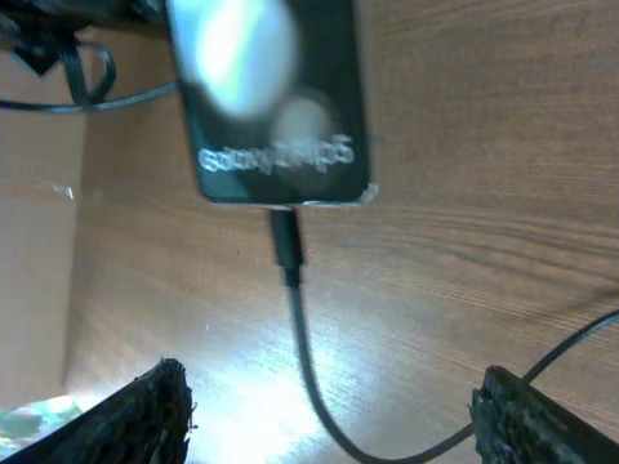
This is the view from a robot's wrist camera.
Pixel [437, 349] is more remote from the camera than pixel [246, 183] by 17 cm.
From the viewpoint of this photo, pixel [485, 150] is 27 cm away.
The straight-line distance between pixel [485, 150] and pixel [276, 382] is 28 cm.
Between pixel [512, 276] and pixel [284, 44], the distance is 22 cm.
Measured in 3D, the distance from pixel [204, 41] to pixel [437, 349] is 25 cm.
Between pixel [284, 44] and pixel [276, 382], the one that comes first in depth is pixel [284, 44].
